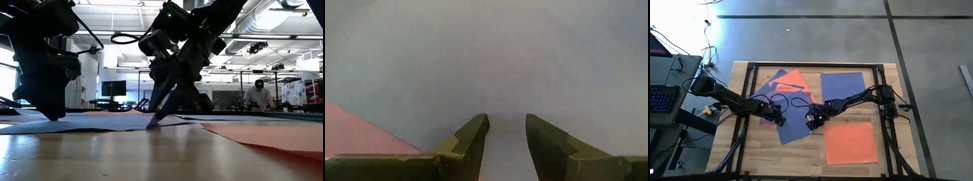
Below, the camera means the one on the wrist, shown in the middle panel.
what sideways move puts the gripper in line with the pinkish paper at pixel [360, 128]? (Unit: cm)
7.7 cm left
